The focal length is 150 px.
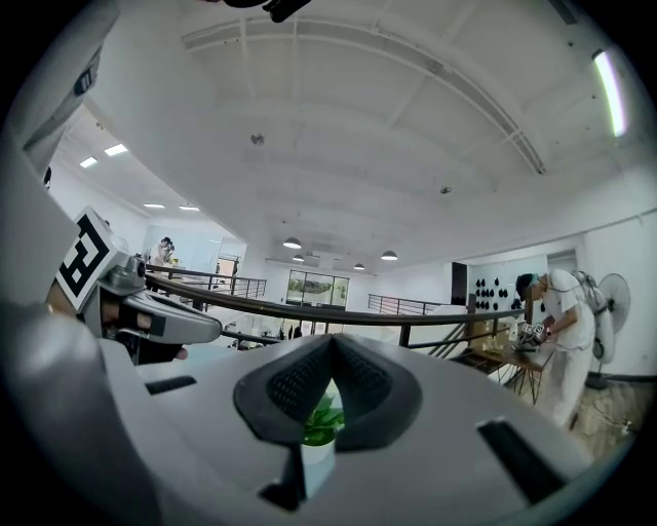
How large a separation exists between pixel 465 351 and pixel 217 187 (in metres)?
6.376

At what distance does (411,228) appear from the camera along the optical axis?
4.835 m

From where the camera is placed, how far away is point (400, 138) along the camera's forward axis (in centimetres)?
202.7

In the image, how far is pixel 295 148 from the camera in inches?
100.67

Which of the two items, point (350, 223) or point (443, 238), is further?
point (350, 223)

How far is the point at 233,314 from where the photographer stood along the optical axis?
12.454 feet

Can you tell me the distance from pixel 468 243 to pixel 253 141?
4.576 meters

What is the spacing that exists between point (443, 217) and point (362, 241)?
335.5 cm

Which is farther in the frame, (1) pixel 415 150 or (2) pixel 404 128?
(1) pixel 415 150

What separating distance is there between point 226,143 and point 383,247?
6322 mm

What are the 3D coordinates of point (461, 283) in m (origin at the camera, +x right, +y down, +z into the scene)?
(3.946, 0.741, 3.936)

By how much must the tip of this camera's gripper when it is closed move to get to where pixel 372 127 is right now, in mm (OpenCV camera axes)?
(612, -2122, 1853)

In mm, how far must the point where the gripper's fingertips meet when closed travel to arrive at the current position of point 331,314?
828

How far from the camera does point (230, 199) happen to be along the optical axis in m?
3.129

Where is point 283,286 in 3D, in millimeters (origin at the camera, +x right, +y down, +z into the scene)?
(-2571, 1397, 7673)

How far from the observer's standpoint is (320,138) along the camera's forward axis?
2.290m

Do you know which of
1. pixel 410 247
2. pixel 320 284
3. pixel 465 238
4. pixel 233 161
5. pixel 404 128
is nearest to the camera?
pixel 404 128

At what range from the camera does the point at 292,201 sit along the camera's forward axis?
14.501 ft

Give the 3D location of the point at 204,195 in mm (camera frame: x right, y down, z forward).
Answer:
(-2406, -1184, 2263)

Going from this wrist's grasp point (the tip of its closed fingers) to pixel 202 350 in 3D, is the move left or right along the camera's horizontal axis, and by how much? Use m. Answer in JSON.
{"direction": "left", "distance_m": 0.618}

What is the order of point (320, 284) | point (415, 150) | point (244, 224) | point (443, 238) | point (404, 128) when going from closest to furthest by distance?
point (404, 128)
point (415, 150)
point (443, 238)
point (244, 224)
point (320, 284)

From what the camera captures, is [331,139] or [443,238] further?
[443,238]

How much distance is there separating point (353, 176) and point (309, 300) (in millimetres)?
6304

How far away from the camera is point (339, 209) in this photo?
178.85 inches

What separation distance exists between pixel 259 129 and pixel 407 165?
112.07 inches

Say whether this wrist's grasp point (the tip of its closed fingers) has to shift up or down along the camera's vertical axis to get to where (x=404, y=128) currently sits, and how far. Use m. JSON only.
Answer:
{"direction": "up", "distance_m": 2.069}

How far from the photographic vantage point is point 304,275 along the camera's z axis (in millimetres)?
7909
